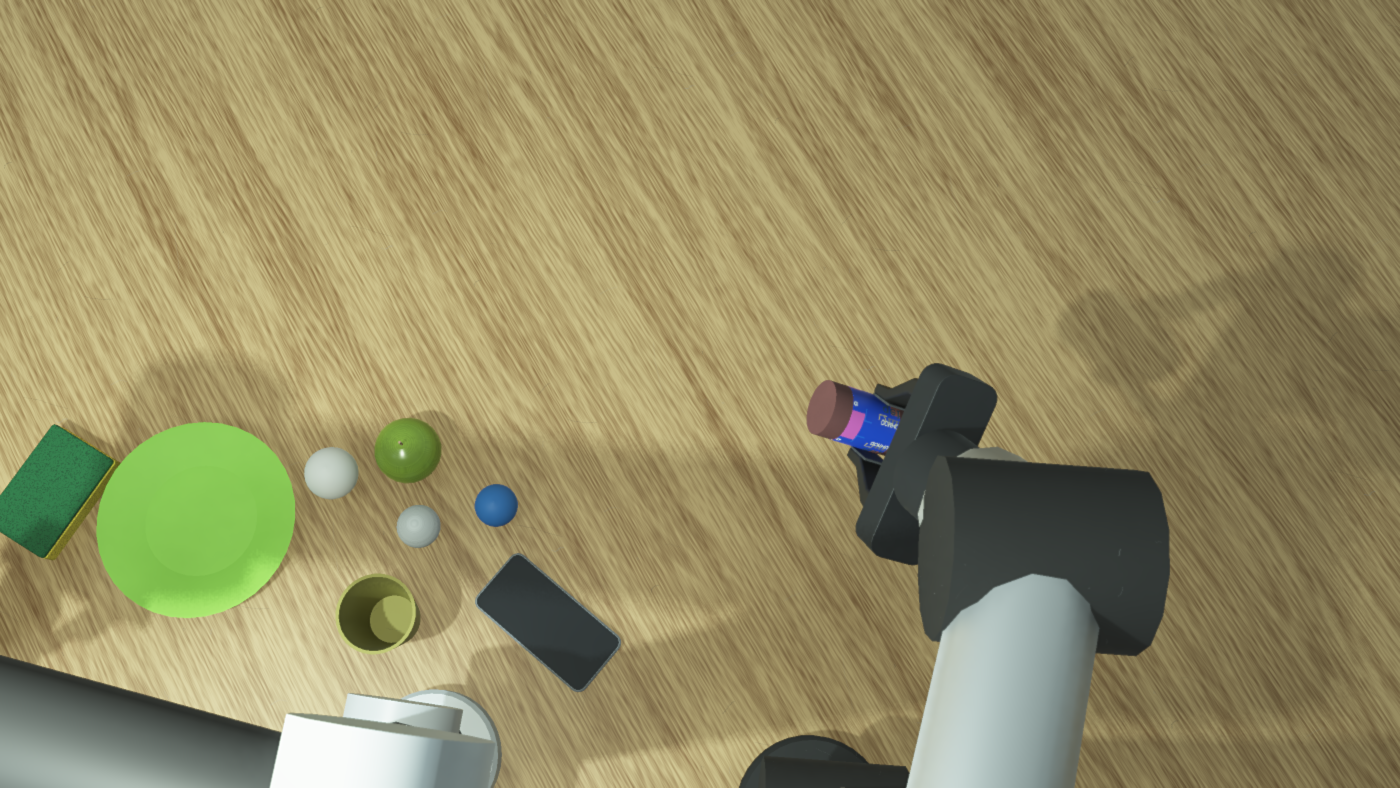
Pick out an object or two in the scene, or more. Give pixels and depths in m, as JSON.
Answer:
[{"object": "sponge", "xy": [54, 492], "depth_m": 1.248}, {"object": "bottle", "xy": [852, 417], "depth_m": 0.925}]

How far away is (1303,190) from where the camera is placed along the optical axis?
4.516 ft

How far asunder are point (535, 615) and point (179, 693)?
35.4 cm

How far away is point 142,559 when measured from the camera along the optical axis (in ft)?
4.11

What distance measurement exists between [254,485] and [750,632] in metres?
0.52

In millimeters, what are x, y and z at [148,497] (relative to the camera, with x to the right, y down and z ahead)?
(-557, 105, 1270)

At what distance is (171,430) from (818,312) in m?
0.68

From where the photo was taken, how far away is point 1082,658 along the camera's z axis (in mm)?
676

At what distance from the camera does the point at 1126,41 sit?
141.7cm

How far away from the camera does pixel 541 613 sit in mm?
1245

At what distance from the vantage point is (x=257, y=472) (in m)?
1.27

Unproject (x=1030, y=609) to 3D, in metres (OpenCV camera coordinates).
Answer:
(0.178, 0.116, 0.677)

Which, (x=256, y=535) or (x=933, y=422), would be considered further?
(x=256, y=535)

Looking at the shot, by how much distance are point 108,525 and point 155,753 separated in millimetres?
753

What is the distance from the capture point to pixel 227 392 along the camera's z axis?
130.3 centimetres

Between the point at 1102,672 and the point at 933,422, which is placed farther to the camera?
the point at 1102,672

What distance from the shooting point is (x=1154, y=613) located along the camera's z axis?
0.69 m

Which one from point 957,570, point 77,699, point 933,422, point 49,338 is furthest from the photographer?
point 49,338
